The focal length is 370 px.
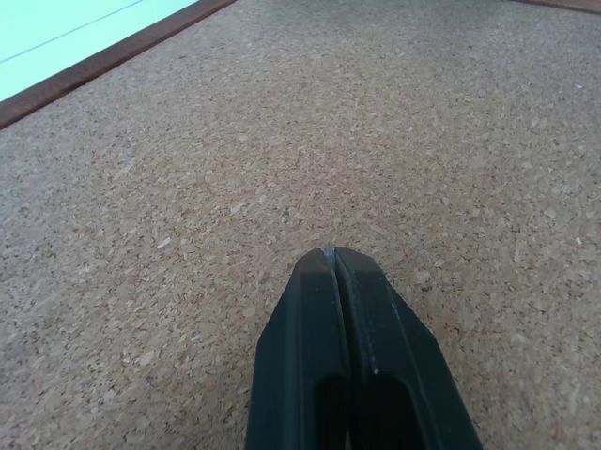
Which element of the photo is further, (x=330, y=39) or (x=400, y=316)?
(x=330, y=39)

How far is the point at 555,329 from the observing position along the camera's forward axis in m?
0.091

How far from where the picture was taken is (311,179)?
128 mm

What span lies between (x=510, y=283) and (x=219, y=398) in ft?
0.266

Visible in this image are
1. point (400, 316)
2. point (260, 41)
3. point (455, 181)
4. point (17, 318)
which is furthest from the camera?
point (260, 41)

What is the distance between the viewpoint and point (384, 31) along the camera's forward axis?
194mm

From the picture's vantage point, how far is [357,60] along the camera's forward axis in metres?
0.177

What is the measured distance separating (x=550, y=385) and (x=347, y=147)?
0.310 feet

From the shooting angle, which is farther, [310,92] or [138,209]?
[310,92]

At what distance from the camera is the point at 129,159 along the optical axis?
0.141 metres

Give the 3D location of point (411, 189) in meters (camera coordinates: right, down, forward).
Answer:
(0.036, -0.013, 0.123)

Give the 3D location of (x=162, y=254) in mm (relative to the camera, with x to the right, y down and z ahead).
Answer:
(-42, 8, 112)

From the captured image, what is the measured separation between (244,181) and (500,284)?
8.6 cm

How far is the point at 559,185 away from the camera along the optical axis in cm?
12.0

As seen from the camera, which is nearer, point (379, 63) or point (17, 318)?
point (17, 318)

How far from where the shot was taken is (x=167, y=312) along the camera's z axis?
100mm

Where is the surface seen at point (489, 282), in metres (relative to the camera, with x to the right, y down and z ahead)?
(0.051, 0.015, 0.100)

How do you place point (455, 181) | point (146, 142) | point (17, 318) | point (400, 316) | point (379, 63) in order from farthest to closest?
point (379, 63) > point (146, 142) > point (455, 181) > point (17, 318) > point (400, 316)

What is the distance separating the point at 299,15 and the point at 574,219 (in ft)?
0.589

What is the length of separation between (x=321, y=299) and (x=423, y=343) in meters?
0.021

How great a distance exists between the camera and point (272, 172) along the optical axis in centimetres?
13.2

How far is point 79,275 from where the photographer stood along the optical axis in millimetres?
110

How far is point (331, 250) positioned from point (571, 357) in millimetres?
63
